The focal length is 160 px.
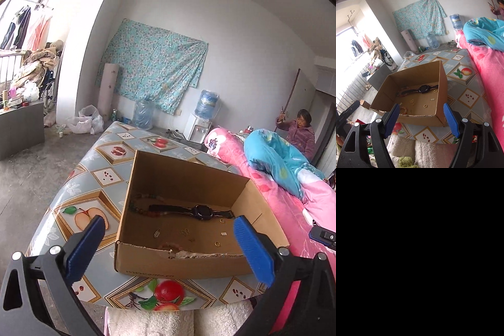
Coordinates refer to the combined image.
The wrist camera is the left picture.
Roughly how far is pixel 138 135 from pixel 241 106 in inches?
80.97

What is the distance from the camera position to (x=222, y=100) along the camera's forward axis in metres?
2.07

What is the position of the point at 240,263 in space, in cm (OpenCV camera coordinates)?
(11.7, 15.3, 20.2)

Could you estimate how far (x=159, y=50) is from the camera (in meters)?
1.69

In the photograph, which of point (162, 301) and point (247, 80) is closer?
point (162, 301)

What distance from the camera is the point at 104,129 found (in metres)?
1.72

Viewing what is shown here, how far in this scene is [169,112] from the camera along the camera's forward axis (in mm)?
2163

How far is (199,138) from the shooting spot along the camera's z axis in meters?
2.24

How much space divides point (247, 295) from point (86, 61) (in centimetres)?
209.9

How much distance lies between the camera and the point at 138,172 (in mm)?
356

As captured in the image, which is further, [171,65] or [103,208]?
[171,65]

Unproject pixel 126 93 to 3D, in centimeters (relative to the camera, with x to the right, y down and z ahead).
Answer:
(-57.2, -102.9, 197.4)

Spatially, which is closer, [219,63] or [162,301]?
[162,301]

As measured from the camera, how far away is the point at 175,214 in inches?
14.14

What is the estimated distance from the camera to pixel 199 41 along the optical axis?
1633 mm

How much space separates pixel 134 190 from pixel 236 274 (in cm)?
29.9

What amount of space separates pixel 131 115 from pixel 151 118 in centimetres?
30.4
